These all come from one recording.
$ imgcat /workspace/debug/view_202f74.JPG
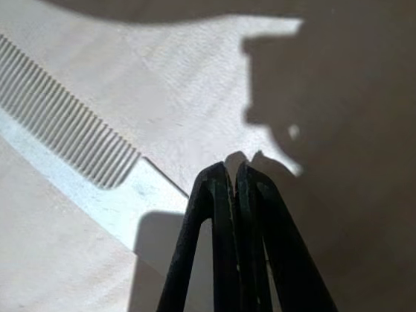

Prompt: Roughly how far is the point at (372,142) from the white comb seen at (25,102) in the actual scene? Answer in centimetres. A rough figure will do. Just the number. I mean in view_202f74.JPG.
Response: 11

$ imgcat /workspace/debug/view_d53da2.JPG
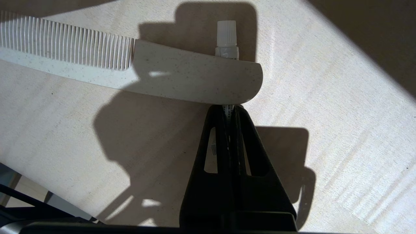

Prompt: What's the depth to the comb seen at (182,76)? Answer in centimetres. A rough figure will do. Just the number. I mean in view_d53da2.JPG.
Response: 10

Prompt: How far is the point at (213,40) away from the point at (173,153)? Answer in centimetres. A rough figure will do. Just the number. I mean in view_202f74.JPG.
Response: 3

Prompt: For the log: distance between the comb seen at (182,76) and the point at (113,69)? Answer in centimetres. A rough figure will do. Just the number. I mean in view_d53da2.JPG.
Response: 4

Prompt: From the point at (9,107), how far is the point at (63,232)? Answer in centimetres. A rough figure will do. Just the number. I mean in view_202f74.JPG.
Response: 5

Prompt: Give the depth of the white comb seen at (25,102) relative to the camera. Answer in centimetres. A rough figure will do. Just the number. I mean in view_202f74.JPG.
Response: 16

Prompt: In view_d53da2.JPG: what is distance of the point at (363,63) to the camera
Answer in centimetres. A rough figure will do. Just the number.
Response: 11

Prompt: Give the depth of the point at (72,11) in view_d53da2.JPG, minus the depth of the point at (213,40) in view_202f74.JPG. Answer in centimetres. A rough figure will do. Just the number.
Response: -4

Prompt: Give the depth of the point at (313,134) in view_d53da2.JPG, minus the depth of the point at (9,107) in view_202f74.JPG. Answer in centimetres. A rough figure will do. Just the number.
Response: -4

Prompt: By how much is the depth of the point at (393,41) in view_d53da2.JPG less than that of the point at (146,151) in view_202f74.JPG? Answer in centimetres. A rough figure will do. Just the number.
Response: 4

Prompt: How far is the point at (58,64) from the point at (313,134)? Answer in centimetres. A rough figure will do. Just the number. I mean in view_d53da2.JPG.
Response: 14

